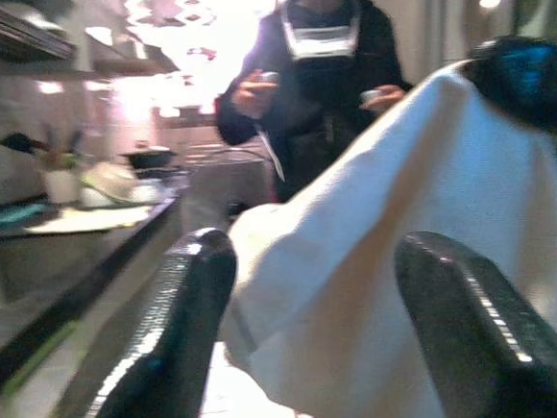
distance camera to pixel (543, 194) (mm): 154
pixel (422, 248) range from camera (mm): 88
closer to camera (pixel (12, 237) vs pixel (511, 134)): pixel (511, 134)
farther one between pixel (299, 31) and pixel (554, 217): pixel (299, 31)
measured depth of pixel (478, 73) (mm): 148
